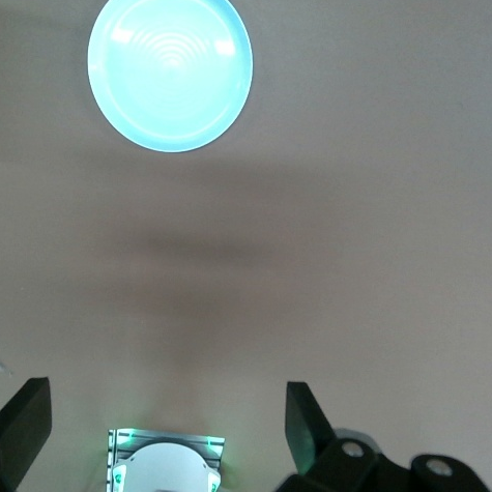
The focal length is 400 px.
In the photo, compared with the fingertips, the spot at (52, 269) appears higher.
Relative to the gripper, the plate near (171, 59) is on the left.
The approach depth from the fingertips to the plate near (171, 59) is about 32 centimetres.
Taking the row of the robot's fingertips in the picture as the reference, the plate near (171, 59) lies above it.
